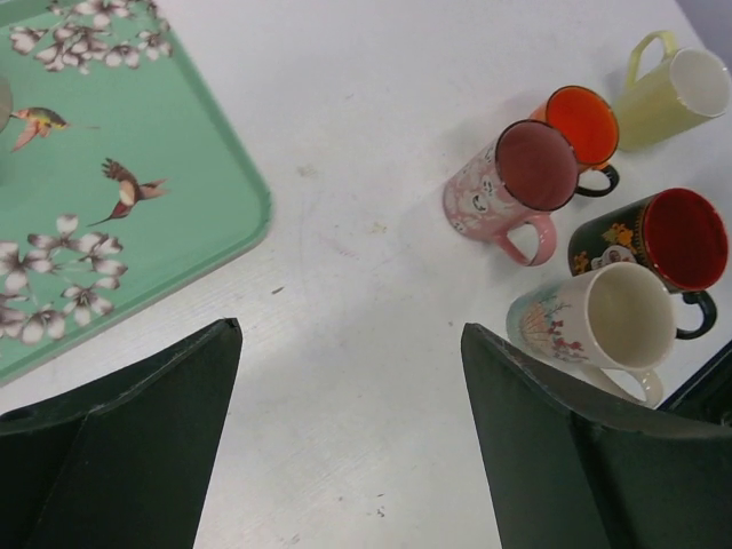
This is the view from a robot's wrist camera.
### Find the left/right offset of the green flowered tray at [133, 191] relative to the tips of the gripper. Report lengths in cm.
Left by 21.6 cm

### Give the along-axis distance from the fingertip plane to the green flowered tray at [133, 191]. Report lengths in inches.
9.7 in

